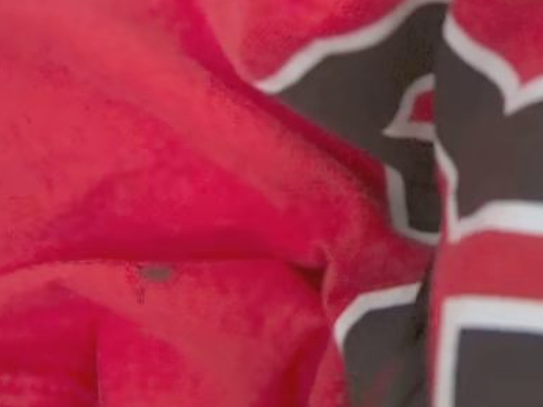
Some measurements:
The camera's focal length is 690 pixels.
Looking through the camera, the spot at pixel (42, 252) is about 16.6 centimeters away.
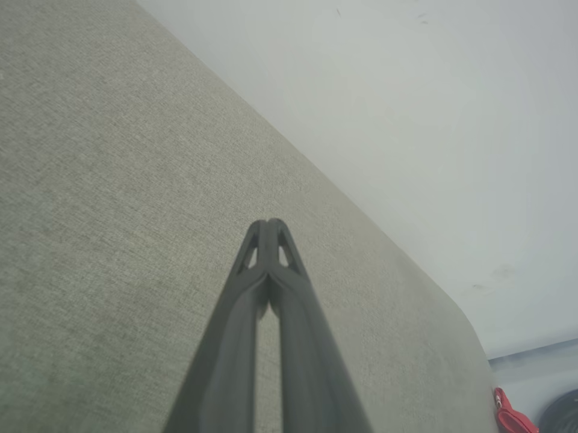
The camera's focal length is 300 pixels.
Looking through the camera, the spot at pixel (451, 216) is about 73.4 centimeters away.
